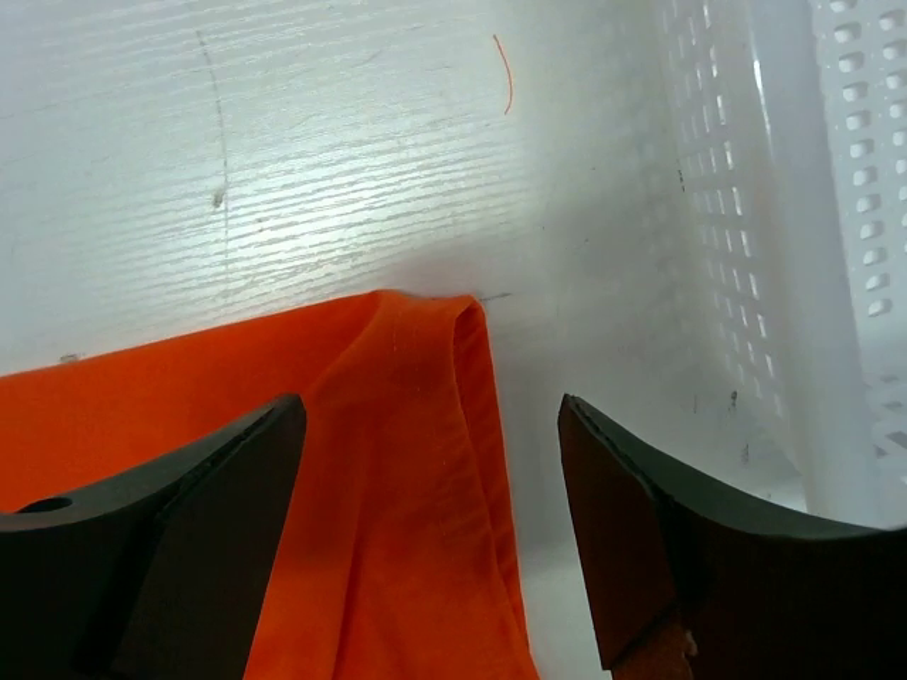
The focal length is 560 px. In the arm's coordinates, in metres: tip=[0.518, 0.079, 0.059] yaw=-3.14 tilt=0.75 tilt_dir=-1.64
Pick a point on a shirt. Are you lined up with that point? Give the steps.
Shirt: pixel (404, 425)
Going straight down, the gripper lands at: (427, 384)
Gap right in the picture ≈ -0.008 m
Gap up in the picture ≈ -0.014 m
Picture right, in the arm's axes = (cos(yaw), sin(yaw)) = (cos(-3.14), sin(-3.14)) = (-1.000, -0.002)
Picture up, in the arm's axes = (-sin(yaw), cos(yaw)) = (0.002, -1.000)
Move = gap right × picture right + gap up × picture up = -0.008 × (-1.000, -0.002) + (-0.014) × (0.002, -1.000) = (0.008, 0.014) m
New position = tip + move = (0.518, 0.079) + (0.008, 0.014) = (0.526, 0.093) m
Distance to move = √(0.008² + 0.014²) = 0.016 m
Lined up (within 0.02 m)? 0.016 < 0.02, so yes
